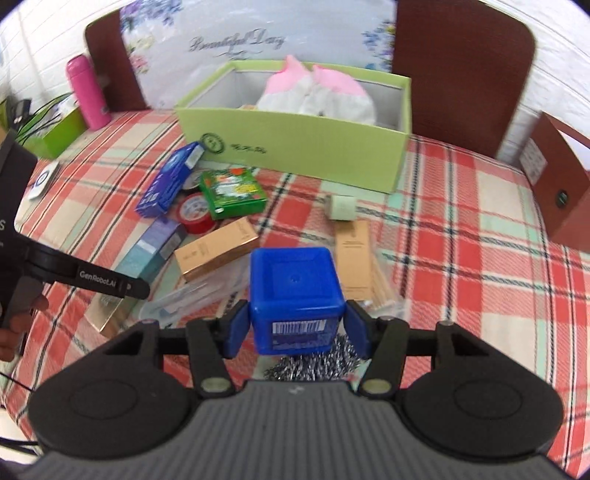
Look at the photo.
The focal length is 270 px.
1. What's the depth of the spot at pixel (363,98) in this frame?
The spot at pixel (363,98) sits about 31.1 centimeters away.
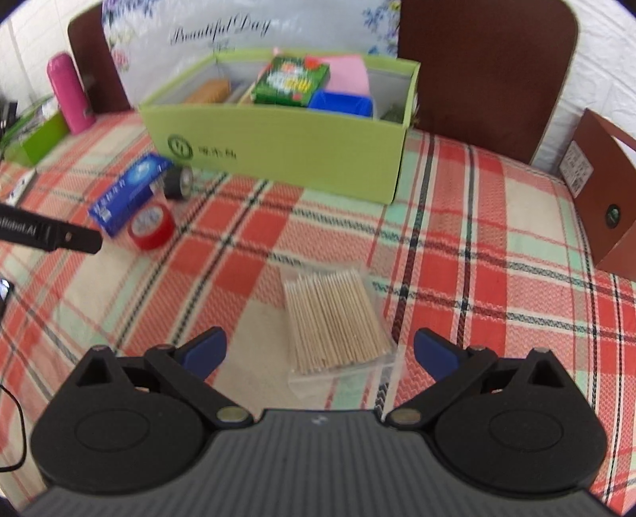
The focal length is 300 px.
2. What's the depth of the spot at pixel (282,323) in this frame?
The spot at pixel (282,323) sits about 21.0 centimeters away.
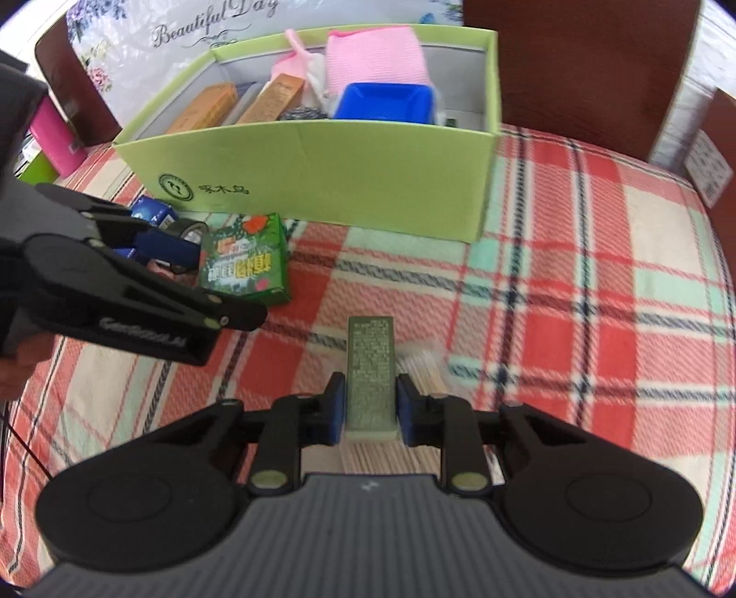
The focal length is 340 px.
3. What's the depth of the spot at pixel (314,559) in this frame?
The spot at pixel (314,559) sits about 3.8 centimeters away.
